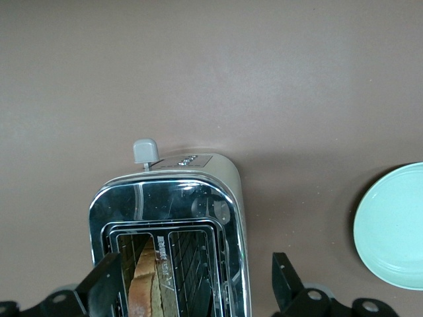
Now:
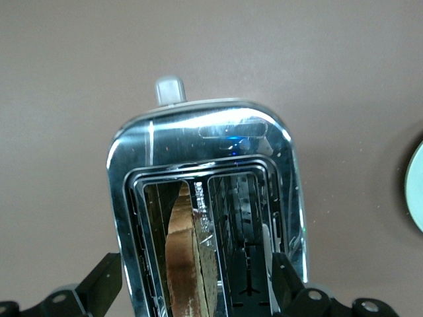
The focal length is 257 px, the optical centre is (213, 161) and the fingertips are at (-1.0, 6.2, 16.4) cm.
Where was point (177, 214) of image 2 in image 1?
[144, 259]
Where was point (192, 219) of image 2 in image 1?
[155, 264]
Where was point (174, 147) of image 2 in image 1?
[142, 208]
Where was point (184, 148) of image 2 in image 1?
[149, 209]
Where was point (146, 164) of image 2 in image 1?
[119, 219]
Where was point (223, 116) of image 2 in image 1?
[180, 186]
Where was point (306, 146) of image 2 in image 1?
[270, 187]
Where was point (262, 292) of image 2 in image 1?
out of view
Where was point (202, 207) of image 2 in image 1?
[163, 255]
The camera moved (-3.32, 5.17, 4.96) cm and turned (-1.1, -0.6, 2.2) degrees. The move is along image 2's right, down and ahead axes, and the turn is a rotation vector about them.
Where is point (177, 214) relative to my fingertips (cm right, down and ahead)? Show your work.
Match in image 1: (144, 259)
Lens distortion: small
With the camera's turn undone = (144, 259) rotated by (1.1, 0.6, -2.2) degrees = (151, 256)
Shift in y = 256 - 214 = 42 px
Pixels from centre = 256 - 161 = 95 px
Depth = (focal length × move down - pixels from centre × move ahead) / shift = (257 × 5.17 - 95 × 4.96) / 42 = (1328.69 - 471.2) / 42 = 857.49 / 42 = 20.4 cm
Right of the camera = (x - centre x) × depth / focal length = (177 - 213) × 20.4 / 257 = -2.9 cm
Down from the camera = (y - centre y) × depth / focal length = (214 - 161) × 20.4 / 257 = 4.2 cm
From the fingertips = (right, down, depth) - fingertips = (-2.9, 4.2, 20.4) - (-1.0, 6.2, 16.4) = (-1.9, -2.0, 4.0) cm
Is that point where the fingertips would close? no
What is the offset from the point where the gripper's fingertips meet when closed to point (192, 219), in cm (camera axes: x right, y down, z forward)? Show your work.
Match in image 1: (155, 264)
Lens distortion: small
With the camera's turn undone = (155, 264) rotated by (1.1, 0.6, -2.2) degrees = (162, 260)
Shift in y = 260 - 219 = 41 px
Pixels from centre = 260 - 161 = 99 px
Depth = (focal length × move down - pixels from centre × move ahead) / shift = (257 × 5.17 - 99 × 4.96) / 41 = (1328.69 - 491.04) / 41 = 837.65 / 41 = 20.4 cm
Right of the camera = (x - centre x) × depth / focal length = (192 - 213) × 20.4 / 257 = -1.7 cm
Down from the camera = (y - centre y) × depth / focal length = (219 - 161) × 20.4 / 257 = 4.6 cm
From the fingertips = (right, down, depth) - fingertips = (-1.7, 4.6, 20.4) - (-1.0, 6.2, 16.4) = (-0.7, -1.6, 4.0) cm
Is that point where the fingertips would close? no
